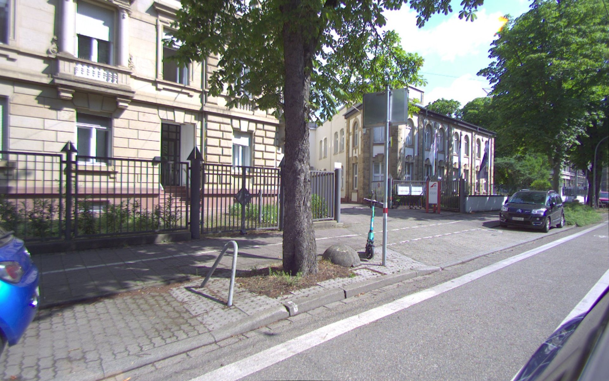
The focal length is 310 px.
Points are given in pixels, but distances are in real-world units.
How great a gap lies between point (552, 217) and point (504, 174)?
4205 cm

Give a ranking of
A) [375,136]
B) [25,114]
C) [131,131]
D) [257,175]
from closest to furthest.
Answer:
1. [257,175]
2. [25,114]
3. [131,131]
4. [375,136]

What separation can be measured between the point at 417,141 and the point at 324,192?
16.3 m

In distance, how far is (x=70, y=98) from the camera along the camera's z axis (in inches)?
439

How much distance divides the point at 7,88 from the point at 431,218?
1720 cm

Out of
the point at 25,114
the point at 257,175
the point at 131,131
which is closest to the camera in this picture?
the point at 257,175

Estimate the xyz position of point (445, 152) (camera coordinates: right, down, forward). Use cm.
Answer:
(1369, -312, 2972)

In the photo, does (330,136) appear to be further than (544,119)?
Yes

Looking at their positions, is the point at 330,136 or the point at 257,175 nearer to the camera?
the point at 257,175

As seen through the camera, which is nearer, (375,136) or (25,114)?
(25,114)

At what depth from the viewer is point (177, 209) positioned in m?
8.39

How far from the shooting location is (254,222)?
11.5m

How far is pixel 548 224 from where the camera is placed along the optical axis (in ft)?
41.2

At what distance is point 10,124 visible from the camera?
10342 mm

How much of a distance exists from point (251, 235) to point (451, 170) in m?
26.7

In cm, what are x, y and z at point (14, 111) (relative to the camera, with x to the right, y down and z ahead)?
(-946, -240, 1041)

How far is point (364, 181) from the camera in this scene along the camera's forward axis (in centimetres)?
2534

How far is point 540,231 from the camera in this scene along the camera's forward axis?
12312mm

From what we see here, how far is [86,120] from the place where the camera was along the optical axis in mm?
11947

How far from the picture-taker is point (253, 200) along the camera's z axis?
9541mm

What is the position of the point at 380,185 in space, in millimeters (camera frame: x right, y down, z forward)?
(6410, -119, 25127)

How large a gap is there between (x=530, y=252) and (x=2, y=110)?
16.4 meters

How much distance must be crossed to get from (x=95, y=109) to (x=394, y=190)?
1689 cm
